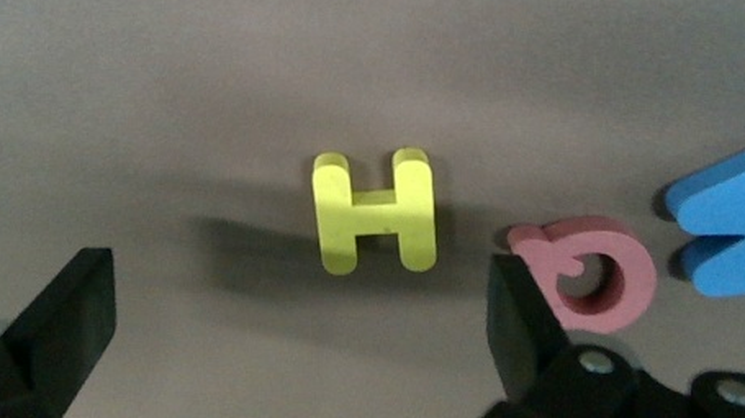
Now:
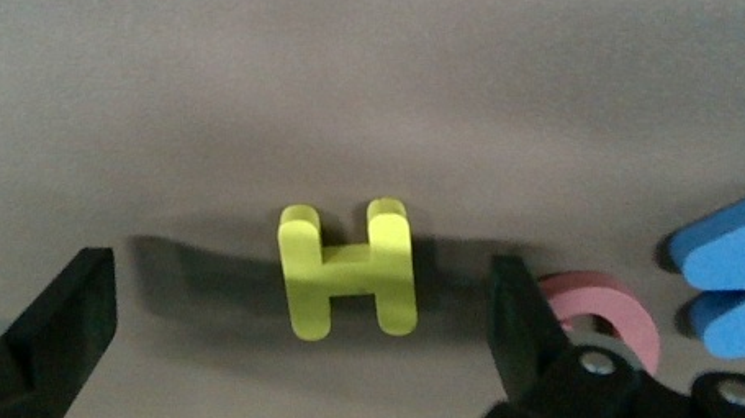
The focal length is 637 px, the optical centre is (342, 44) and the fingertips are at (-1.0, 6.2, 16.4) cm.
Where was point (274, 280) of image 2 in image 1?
[308, 220]
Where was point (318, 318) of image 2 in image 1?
[346, 255]
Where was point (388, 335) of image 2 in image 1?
[410, 271]
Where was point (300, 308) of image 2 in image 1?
[330, 246]
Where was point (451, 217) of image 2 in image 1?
[469, 165]
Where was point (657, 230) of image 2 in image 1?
[655, 181]
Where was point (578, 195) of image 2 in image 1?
[585, 149]
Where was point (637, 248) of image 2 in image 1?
[637, 197]
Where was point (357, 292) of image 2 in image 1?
[382, 231]
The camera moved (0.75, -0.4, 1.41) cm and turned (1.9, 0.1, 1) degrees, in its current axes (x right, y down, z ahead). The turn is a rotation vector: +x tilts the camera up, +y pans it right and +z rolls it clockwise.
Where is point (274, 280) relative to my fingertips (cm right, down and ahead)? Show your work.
In image 1: (308, 220)
Lens distortion: small
Without the rotation = (308, 220) rotated by (-1.9, -0.1, -1) degrees = (310, 244)
Parallax in x = 310 - 274 = 36 px
Pixels from centre = 310 - 342 = -32 px
Depth = (focal length * move right - pixels from centre * move ahead) / parallax = (637 * 0.75 - (-32) * 1.41) / 36 = (477.75 - (-45.12)) / 36 = 522.87 / 36 = 14.5 cm
Right of the camera = (x - centre x) * depth / focal length = (274 - 342) * 14.5 / 637 = -1.5 cm
Down from the camera = (y - centre y) * depth / focal length = (280 - 44) * 14.5 / 637 = 5.4 cm
From the fingertips = (right, down, depth) - fingertips = (-1.5, 5.4, 14.5) - (-1.0, 6.2, 16.4) = (-0.5, -0.8, -1.9) cm
Between the fingers? maybe
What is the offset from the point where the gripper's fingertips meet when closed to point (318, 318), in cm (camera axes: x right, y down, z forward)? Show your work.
In image 1: (346, 255)
Lens distortion: small
Without the rotation = (346, 255) rotated by (-1.9, -0.1, -1) degrees = (349, 279)
Parallax in y = 279 - 318 = -39 px
Pixels from centre = 279 - 44 = 235 px
Depth = (focal length * move down - pixels from centre * move ahead) / parallax = (637 * (-0.4) - 235 * 1.41) / (-39) = (-254.8 - 331.35) / (-39) = -586.15 / (-39) = 15.0 cm
Right of the camera = (x - centre x) * depth / focal length = (318 - 342) * 15.0 / 637 = -0.6 cm
Down from the camera = (y - centre y) * depth / focal length = (318 - 44) * 15.0 / 637 = 6.5 cm
From the fingertips = (right, down, depth) - fingertips = (-0.6, 6.5, 15.0) - (-1.0, 6.2, 16.4) = (0.4, 0.3, -1.4) cm
Between the fingers? yes
